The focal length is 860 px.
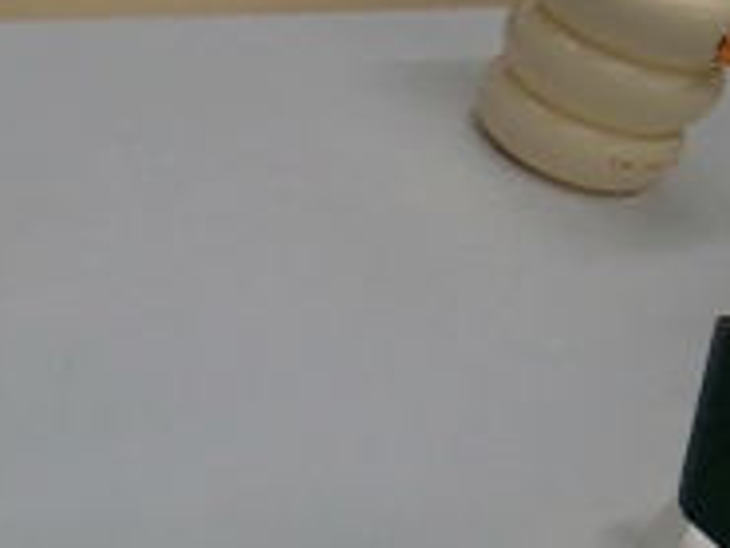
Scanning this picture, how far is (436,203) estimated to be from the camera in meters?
0.390

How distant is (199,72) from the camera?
42.3 cm

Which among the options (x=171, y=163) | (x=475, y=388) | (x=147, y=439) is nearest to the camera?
(x=147, y=439)

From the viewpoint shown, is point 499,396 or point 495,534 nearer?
point 495,534

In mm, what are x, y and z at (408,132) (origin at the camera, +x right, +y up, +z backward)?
(19, 69, -438)

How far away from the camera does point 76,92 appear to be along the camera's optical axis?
0.373 meters

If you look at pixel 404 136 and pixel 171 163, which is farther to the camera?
pixel 404 136

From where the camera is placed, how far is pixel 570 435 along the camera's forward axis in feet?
0.969

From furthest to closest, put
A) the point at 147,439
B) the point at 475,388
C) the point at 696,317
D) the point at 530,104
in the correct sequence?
1. the point at 530,104
2. the point at 696,317
3. the point at 475,388
4. the point at 147,439

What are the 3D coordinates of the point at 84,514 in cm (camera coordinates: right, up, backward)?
(-7.2, -6.2, -20.8)

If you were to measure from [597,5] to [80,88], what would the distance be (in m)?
0.226

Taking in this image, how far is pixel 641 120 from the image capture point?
0.412m

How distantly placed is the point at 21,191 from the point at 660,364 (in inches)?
9.82

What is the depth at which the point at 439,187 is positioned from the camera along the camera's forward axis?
1.318ft

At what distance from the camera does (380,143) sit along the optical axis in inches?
16.49

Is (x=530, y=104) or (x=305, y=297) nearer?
(x=305, y=297)

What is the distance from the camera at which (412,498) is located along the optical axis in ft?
0.823

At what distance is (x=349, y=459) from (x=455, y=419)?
0.147 feet

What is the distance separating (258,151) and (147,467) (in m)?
0.186

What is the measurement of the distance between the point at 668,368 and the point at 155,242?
19.9 cm

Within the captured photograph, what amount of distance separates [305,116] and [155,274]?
15.3 centimetres

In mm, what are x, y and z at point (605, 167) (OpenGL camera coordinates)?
(109, 48, -426)

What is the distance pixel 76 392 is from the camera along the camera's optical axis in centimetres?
23.9
